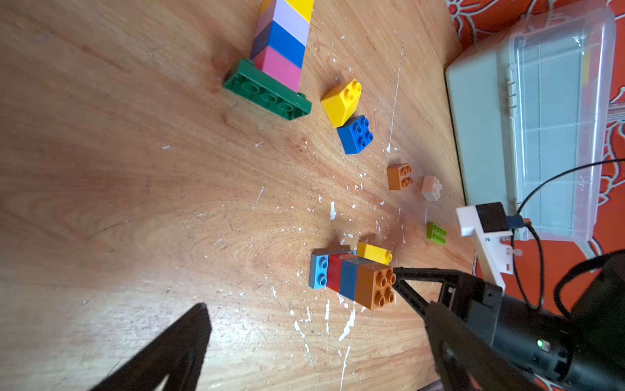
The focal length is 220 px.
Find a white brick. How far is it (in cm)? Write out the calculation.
Location: (431, 187)
Endpoints: (429, 200), (434, 176)
Size in the image = √((434 − 429)² + (200 − 176)²) = 25 px
Physical size ≈ 4.3 cm
Distance = focal length × physical size / size in the image = 220 × 4.3 / 25 = 37.8 cm
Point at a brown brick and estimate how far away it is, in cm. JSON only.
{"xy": [399, 176], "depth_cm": 31.2}
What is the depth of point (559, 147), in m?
0.386
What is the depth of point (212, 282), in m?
0.166
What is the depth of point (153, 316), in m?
0.143
